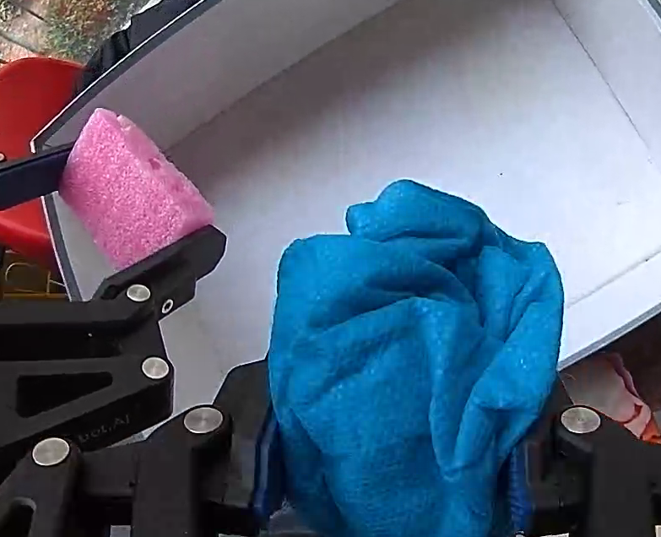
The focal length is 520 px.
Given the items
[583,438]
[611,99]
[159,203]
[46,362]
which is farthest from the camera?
[611,99]

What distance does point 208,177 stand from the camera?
0.315 meters

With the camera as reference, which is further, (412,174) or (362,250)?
(412,174)

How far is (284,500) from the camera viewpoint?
0.086m

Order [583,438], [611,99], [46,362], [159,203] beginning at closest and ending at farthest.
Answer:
[583,438] < [46,362] < [159,203] < [611,99]

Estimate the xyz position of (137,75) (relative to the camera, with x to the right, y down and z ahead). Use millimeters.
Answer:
(-96, -89, 228)

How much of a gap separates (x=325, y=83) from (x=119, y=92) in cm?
11.9

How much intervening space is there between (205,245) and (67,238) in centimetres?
11.0

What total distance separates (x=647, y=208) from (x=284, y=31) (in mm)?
215

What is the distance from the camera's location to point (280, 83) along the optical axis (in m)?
0.297

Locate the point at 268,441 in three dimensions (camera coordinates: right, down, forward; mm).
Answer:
(-11, 29, 83)

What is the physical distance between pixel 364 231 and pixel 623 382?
6.37 inches

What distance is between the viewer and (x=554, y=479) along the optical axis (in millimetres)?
71

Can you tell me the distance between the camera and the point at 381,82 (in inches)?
10.93

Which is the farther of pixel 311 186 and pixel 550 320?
pixel 311 186

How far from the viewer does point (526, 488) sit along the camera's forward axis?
0.070 meters

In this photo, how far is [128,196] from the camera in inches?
7.04

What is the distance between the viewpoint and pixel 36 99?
52.9 cm

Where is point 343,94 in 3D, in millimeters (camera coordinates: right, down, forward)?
(6, -98, 285)

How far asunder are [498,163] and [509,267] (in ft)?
0.601

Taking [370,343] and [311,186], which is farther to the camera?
[311,186]

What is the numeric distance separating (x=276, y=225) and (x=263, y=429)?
222 millimetres

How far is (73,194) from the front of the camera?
0.626 feet
